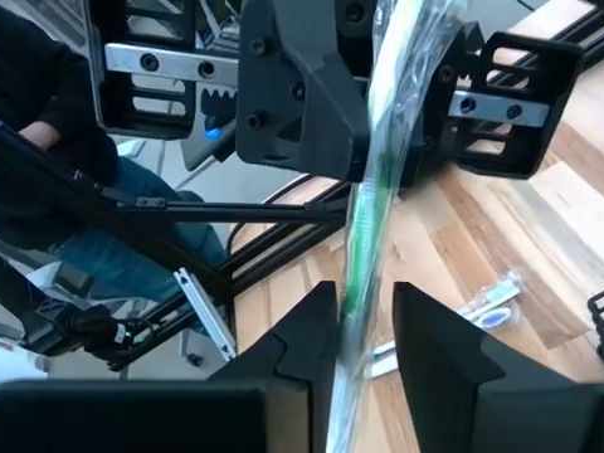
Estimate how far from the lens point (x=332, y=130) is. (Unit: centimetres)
10.0
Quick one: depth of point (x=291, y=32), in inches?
4.9
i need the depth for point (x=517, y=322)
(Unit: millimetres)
385
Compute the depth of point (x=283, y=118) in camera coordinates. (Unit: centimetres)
14.6
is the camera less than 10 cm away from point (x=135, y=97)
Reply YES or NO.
NO.
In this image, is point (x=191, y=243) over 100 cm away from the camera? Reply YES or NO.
NO.
